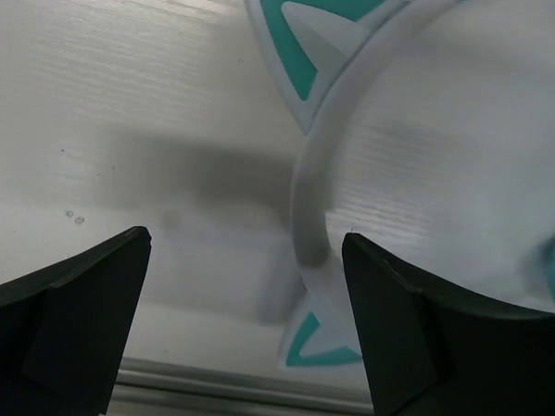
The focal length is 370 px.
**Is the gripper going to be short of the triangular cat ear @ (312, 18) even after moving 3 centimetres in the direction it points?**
Yes

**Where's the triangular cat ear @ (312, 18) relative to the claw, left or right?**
right

